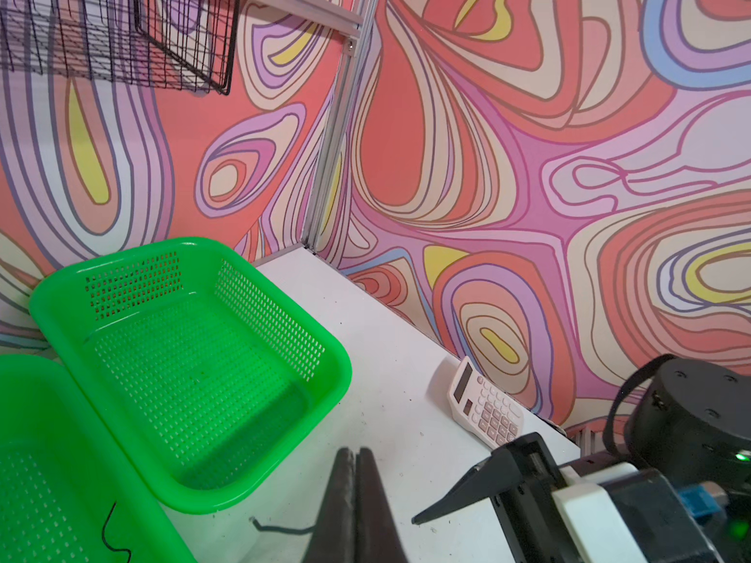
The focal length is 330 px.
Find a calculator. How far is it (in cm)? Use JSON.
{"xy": [485, 410], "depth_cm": 57.4}
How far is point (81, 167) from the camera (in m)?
0.403
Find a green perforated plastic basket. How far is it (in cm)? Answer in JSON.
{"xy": [211, 373], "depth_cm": 48.8}
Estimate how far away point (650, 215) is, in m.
0.485
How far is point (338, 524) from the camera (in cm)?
6.6
